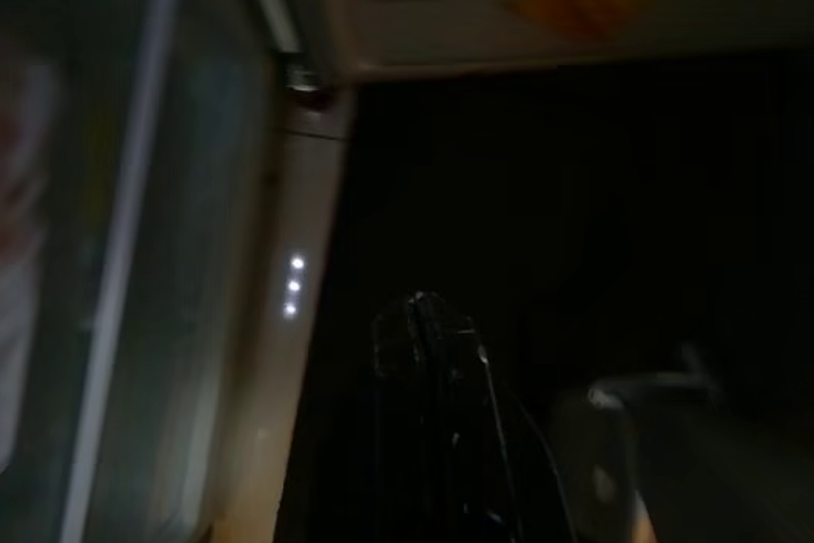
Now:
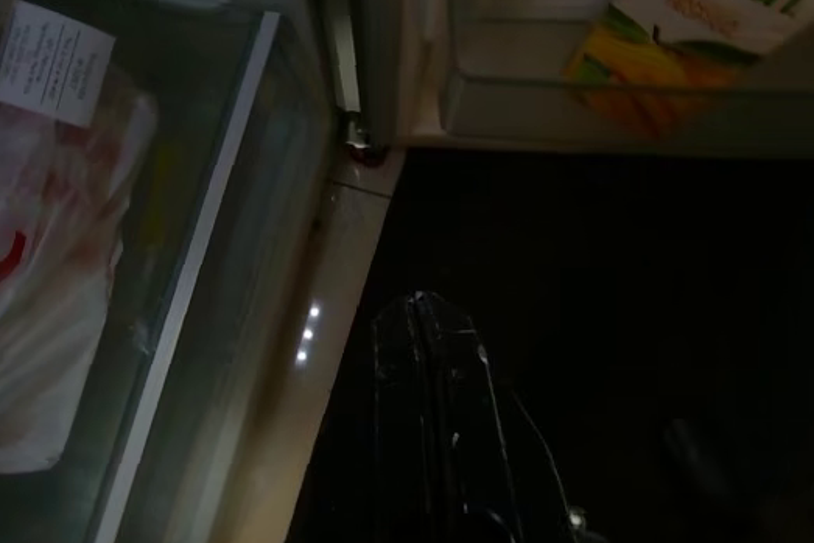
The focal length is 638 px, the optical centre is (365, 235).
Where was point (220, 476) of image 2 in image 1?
[203, 446]
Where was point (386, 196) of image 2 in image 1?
[342, 139]
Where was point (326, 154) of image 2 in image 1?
[270, 102]
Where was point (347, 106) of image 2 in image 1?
[284, 47]
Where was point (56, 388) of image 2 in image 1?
out of view
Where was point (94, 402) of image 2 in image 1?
[38, 399]
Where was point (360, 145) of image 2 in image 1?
[306, 88]
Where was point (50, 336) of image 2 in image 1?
out of view
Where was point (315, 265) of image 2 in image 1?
[276, 220]
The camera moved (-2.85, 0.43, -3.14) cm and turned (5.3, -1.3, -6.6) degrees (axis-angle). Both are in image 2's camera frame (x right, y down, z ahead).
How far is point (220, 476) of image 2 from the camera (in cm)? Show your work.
In image 1: (203, 446)
Lens distortion: small
Corrected for the turn = (203, 446) rotated by (-5.3, 1.3, 6.6) degrees = (186, 492)
Parallax in x = 186 − 220 = -34 px
Pixels from centre = 186 − 365 = -179 px
Depth = (focal length × move right − pixels from centre × move ahead) / parallax = (638 × (-2.85) − (-179) × (-3.14)) / (-34) = (-1818.3 − 562.06) / (-34) = -2380.36 / (-34) = 70.0 cm
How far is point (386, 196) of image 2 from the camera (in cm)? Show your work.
In image 1: (342, 139)
Lens distortion: small
Corrected for the turn = (342, 139) rotated by (-5.3, 1.3, 6.6) degrees = (364, 197)
Parallax in x = 364 − 386 = -22 px
Pixels from centre = 364 − 365 = -1 px
Depth = (focal length × move right − pixels from centre × move ahead) / parallax = (638 × (-2.85) − (-1) × (-3.14)) / (-22) = (-1818.3 − 3.14) / (-22) = -1821.44 / (-22) = 82.8 cm
